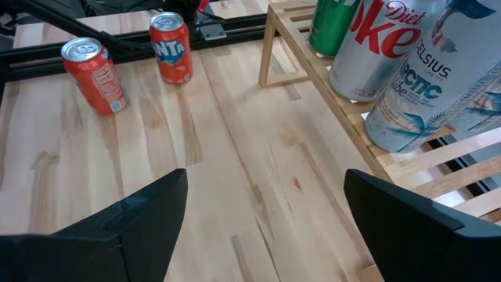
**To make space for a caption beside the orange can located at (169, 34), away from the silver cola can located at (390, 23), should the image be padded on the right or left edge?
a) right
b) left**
b

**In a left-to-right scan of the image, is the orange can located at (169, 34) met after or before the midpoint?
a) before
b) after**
a

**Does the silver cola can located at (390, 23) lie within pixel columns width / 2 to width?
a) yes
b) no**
a

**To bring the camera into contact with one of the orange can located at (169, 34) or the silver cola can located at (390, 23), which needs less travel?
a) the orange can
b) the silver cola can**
b

